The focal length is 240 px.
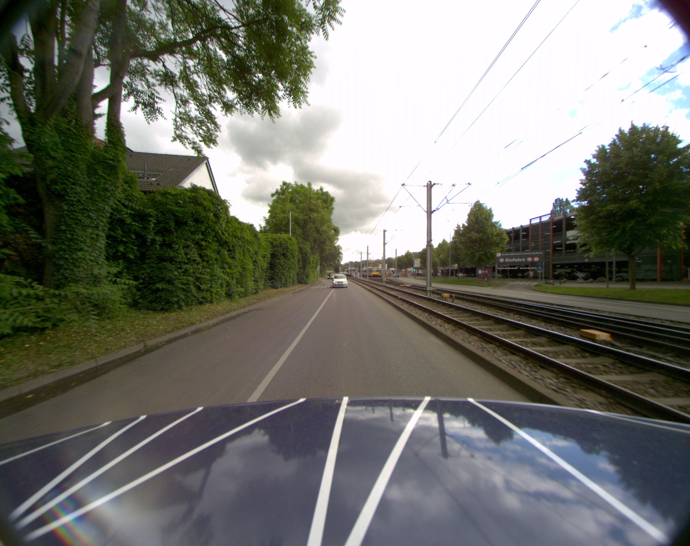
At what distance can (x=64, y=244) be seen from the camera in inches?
207

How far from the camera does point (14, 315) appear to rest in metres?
4.93

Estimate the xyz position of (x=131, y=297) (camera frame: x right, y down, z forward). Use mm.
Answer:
(-6732, 693, 7610)

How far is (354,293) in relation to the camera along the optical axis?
1999 cm

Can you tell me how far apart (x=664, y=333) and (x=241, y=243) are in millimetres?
14607

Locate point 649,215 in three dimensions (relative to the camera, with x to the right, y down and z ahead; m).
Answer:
(21.05, -4.22, 16.85)

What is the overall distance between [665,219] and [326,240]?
27.3 metres

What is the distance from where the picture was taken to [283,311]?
11.1 m

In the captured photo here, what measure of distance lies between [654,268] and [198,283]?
51.7 meters

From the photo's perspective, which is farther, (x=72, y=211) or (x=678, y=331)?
(x=678, y=331)

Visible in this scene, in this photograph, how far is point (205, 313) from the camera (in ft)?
29.0

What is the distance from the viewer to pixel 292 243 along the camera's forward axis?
2108 cm

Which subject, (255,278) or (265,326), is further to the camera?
(255,278)

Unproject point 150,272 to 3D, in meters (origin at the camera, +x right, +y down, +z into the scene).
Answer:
(-6.59, -0.12, 8.14)

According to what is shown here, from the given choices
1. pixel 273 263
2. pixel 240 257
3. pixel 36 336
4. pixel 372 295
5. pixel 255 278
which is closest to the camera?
pixel 36 336

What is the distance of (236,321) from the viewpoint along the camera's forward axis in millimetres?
8970

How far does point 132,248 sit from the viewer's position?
766 centimetres

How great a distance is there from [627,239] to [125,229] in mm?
27885

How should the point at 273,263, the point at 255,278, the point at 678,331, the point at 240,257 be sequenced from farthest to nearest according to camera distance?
the point at 273,263 > the point at 255,278 > the point at 240,257 > the point at 678,331

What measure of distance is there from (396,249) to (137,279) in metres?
54.2

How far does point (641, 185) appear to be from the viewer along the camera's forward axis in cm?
1671

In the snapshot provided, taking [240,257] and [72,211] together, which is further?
[240,257]

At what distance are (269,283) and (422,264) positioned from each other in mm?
66472
